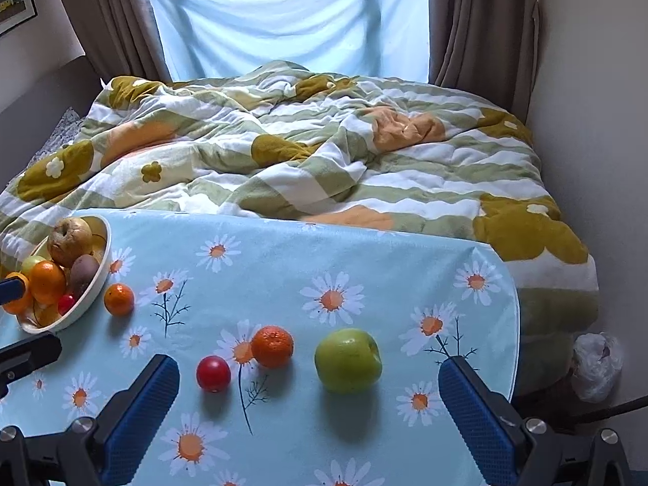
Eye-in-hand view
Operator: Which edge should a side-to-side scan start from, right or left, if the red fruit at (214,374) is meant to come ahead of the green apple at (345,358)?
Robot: left
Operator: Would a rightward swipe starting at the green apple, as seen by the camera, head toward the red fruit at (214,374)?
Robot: no
